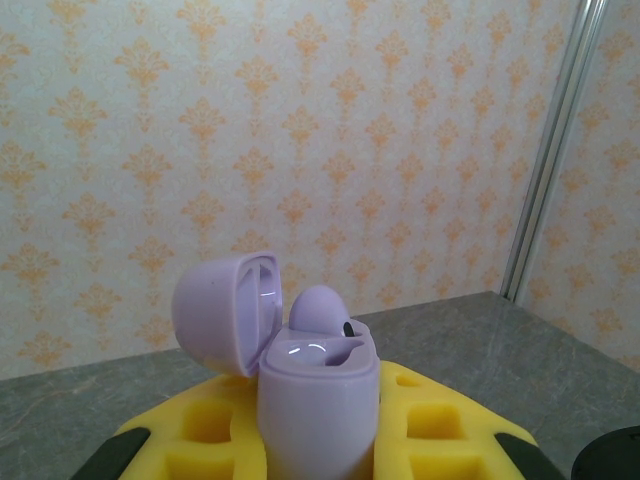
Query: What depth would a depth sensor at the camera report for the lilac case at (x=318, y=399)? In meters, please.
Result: Around 0.057 m
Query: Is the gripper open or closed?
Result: Closed around the case.
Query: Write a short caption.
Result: Yellow gripper fingers hold an open earbud case with an earbud inside, in front of floral wallpaper.
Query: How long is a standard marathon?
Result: About 42.2 kilometres.
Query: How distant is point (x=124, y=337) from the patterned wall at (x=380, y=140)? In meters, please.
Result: Around 0.502 m
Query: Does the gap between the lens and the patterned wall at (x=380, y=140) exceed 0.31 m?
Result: Yes
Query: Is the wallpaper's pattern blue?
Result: No, it's orange.
